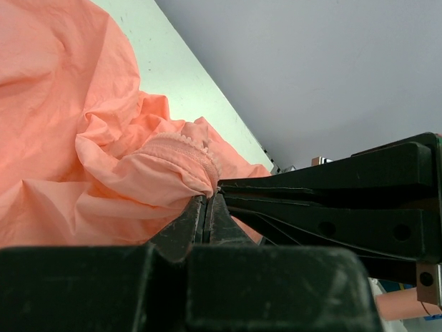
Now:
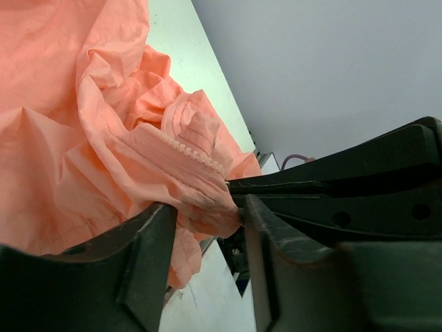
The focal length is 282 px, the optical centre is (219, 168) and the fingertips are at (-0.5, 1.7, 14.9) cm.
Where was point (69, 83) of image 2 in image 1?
[74, 147]
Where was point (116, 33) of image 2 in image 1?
[111, 91]
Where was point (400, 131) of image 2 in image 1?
[395, 147]
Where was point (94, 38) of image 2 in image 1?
[91, 101]
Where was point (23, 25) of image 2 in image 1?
[26, 105]
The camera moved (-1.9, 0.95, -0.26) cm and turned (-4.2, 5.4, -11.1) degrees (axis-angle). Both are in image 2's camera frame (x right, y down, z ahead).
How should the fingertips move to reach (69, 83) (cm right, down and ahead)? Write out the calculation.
Same point in image 1: (74, 147)
Lens distortion: small
With the camera's turn undone = (74, 147) rotated by (4.2, -5.4, 11.1) degrees = (46, 92)
Disparity in x = 46 - 69 = -23 px
Pixels from centre = 46 - 219 = -173 px
Depth = (focal length * move right - pixels from centre * move ahead) / disparity = (282 * (-1.9) - (-173) * (-0.26)) / (-23) = (-535.8 - 44.98) / (-23) = -580.78 / (-23) = 25.3 cm
Right of the camera: about -13.7 cm
Down from the camera: about -7.7 cm
Offset = (right, down, depth) - fingertips = (-13.7, -7.7, 25.3) - (-0.5, 1.7, 14.9) = (-13.2, -9.4, 10.4) cm
Between the fingers? no
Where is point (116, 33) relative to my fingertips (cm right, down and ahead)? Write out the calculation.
Same point in image 1: (111, 91)
Lens distortion: small
With the camera's turn undone = (111, 91) rotated by (4.2, -5.4, 11.1) degrees = (96, 41)
Disparity in x = 96 - 116 = -20 px
Pixels from centre = 96 - 219 = -123 px
Depth = (focal length * move right - pixels from centre * move ahead) / disparity = (282 * (-1.9) - (-123) * (-0.26)) / (-20) = (-535.8 - 31.98) / (-20) = -567.78 / (-20) = 28.4 cm
Right of the camera: about -10.5 cm
Down from the camera: about -13.7 cm
Offset = (right, down, depth) - fingertips = (-10.5, -13.7, 28.4) - (-0.5, 1.7, 14.9) = (-10.0, -15.4, 13.5) cm
Between the fingers? no
